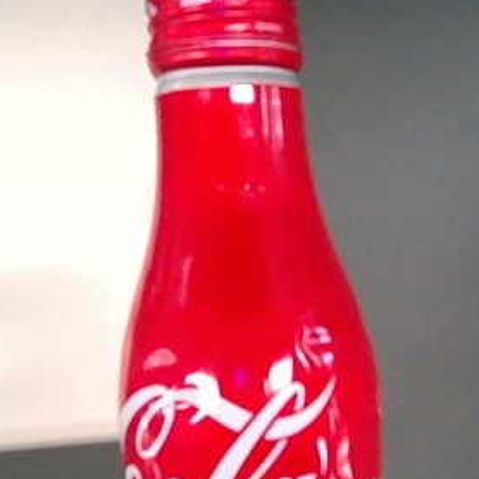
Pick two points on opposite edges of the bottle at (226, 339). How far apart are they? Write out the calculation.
Actual span ≈ 4.4 cm
Edges: (126, 339), (367, 339)
Span in the image = 367 − 126 = 241 px
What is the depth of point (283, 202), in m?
0.11
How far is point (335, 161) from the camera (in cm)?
34.4
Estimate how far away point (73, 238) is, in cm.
35.4
